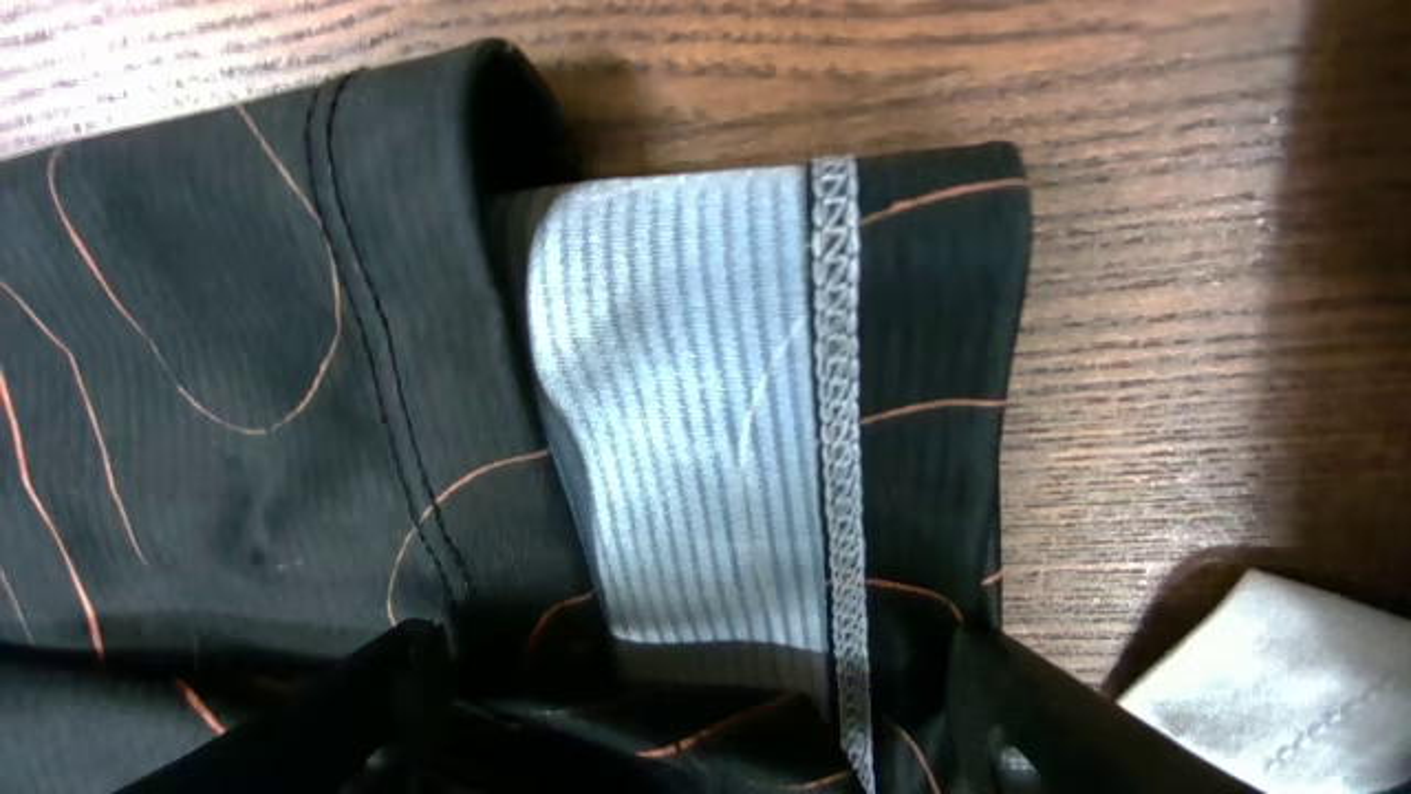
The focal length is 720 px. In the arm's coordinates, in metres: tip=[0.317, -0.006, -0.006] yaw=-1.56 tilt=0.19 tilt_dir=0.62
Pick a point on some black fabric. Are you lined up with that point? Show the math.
Black fabric: pixel (276, 492)
Going straight down, the gripper lands at: (697, 657)
Offset right in the picture ≈ -0.057 m
Offset up in the picture ≈ 0.021 m
Picture right, in the arm's axes = (cos(yaw), sin(yaw)) = (cos(-1.56), sin(-1.56)) = (0.011, -1.000)
Picture up, in the arm's axes = (-sin(yaw), cos(yaw)) = (1.000, 0.011)
Move = offset right × picture right + offset up × picture up = -0.057 × (0.011, -1.000) + 0.021 × (1.000, 0.011) = (0.020, 0.057) m
Target = tip + move = (0.317, -0.006) + (0.020, 0.057) = (0.337, 0.051) m
Length of the move = √(0.020² + 0.057²) = 0.060 m
Lined up (within 0.02 m)? 0.060 ≥ 0.02, so no
